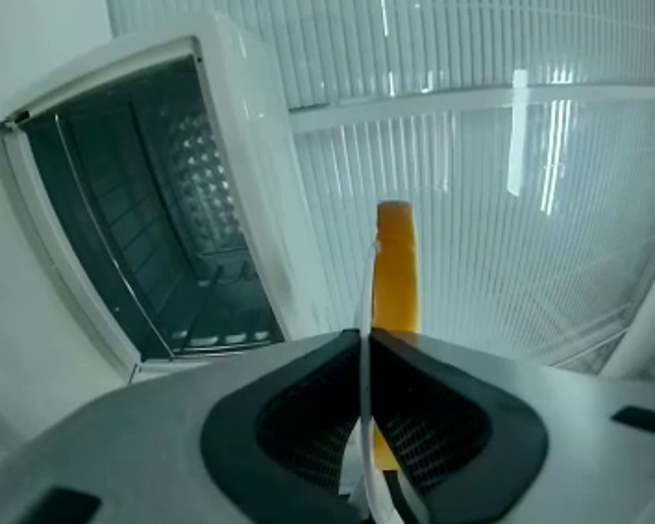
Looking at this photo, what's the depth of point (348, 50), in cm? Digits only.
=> 35.1
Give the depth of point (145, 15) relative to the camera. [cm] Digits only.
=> 30.1
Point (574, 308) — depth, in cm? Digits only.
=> 80.0
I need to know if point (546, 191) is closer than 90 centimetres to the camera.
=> Yes.
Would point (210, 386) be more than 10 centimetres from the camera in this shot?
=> No.
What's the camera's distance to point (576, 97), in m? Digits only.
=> 0.376
